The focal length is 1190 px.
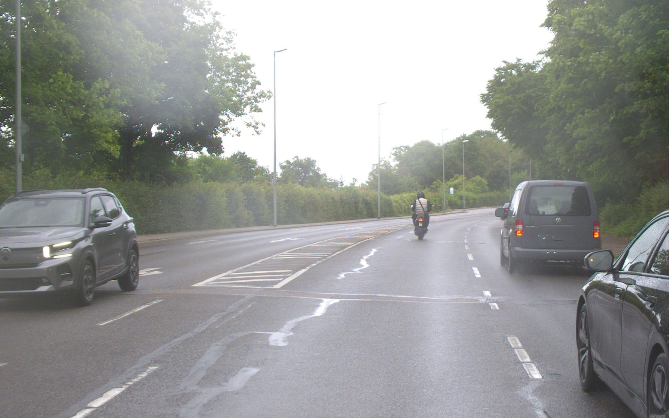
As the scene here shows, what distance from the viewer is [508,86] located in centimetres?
7214

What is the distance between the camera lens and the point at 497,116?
70.4 metres

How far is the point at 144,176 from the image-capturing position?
170 feet

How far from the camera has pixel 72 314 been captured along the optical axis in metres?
15.3

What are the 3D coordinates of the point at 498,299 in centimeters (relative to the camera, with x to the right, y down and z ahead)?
(249, 141, 1788)

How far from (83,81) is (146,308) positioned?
24.8 m

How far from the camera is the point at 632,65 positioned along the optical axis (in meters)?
40.9

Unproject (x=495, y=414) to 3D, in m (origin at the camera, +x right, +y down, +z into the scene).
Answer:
(1.15, 1.47, 8.40)

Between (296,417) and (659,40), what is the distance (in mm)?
30337

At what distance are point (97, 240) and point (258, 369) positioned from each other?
6.28 metres

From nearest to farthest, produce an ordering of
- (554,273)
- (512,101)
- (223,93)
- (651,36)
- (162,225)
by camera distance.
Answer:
(554,273) → (651,36) → (162,225) → (223,93) → (512,101)

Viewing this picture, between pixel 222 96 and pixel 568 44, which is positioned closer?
pixel 568 44

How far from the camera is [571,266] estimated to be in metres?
22.3

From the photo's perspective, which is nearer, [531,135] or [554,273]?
[554,273]

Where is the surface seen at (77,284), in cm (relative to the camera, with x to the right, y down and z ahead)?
(-336, 104, 1578)

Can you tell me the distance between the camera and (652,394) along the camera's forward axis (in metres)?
5.11

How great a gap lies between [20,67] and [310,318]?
2601 centimetres

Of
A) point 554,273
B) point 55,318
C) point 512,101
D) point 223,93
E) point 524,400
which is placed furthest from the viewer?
point 512,101

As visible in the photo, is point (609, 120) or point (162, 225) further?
point (162, 225)

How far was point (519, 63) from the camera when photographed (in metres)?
71.9

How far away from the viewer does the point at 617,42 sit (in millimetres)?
38942

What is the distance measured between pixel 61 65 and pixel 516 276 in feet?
74.4

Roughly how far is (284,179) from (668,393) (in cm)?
6297
